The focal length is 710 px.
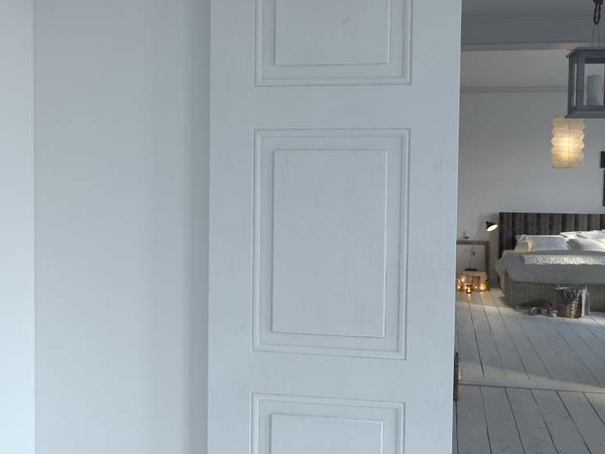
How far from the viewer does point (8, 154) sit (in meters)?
2.01

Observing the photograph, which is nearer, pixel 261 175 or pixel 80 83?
pixel 261 175

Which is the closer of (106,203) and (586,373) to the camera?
(106,203)

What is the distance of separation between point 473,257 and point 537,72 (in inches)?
112

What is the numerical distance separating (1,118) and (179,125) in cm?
48

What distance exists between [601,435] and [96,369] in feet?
9.73

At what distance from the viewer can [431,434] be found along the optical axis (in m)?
1.87

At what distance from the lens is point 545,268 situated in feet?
26.3

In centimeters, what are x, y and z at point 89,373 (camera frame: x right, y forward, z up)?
(-63, 213, -43)

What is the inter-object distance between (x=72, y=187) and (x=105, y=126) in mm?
206

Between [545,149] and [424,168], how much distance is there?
28.9 feet

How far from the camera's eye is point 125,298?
210 centimetres

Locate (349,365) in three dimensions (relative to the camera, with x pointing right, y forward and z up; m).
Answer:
(0.13, 1.90, -0.37)

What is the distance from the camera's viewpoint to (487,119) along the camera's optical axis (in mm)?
10175

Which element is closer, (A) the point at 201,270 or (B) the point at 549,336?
(A) the point at 201,270

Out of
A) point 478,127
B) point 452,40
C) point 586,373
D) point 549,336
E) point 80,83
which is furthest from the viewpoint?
point 478,127

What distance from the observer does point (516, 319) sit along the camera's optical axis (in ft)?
24.5

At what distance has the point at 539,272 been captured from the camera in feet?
26.3

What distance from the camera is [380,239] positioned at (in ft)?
6.13

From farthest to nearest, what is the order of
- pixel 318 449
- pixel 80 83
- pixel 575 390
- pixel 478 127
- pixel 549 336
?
pixel 478 127 > pixel 549 336 > pixel 575 390 > pixel 80 83 > pixel 318 449

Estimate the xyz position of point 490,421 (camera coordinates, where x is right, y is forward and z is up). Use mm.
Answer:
(1089, 4131, -1126)

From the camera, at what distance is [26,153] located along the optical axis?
210cm

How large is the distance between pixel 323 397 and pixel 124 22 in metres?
1.20
